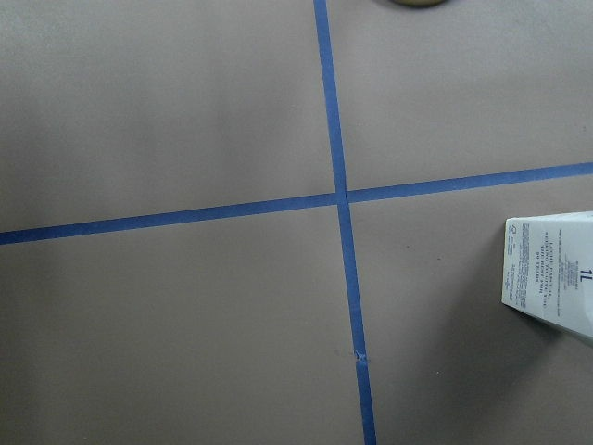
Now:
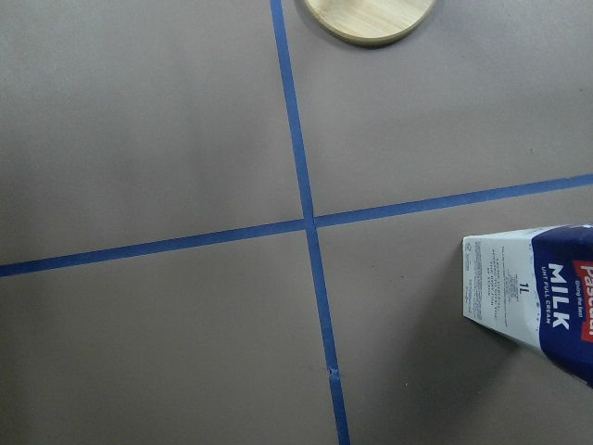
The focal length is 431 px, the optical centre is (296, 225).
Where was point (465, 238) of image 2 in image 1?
[509, 220]
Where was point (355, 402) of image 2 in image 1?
[382, 390]
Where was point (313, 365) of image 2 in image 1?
[340, 349]
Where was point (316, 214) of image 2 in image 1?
[349, 188]
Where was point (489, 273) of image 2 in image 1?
[539, 258]
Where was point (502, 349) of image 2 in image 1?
[541, 339]
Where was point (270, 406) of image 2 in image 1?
[292, 390]
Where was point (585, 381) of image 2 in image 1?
out of view
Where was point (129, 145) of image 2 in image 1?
[148, 105]
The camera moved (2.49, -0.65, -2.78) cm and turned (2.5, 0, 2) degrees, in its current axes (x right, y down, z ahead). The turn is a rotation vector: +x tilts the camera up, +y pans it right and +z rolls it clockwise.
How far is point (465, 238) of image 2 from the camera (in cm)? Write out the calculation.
Match in image 1: (509, 220)
Lens distortion: small
Without the rotation = (509, 220) rotated by (-2.5, 0, -2) degrees = (509, 231)
Disparity in x = 509 - 465 = 44 px
Pixels from centre = 509 - 296 = 213 px
Depth = (focal length * move right - pixels from centre * move ahead) / disparity = (431 * 2.49 - 213 * (-2.78)) / 44 = (1073.19 - (-592.14)) / 44 = 1665.33 / 44 = 37.8 cm
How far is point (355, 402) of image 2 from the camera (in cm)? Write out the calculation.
Match in image 1: (382, 390)
Lens distortion: small
Without the rotation = (382, 390) rotated by (-2.5, 0, -2) degrees = (390, 409)
Disparity in x = 390 - 355 = 35 px
Pixels from centre = 390 - 296 = 94 px
Depth = (focal length * move right - pixels from centre * move ahead) / disparity = (431 * 2.49 - 94 * (-2.78)) / 35 = (1073.19 - (-261.32)) / 35 = 1334.51 / 35 = 38.1 cm
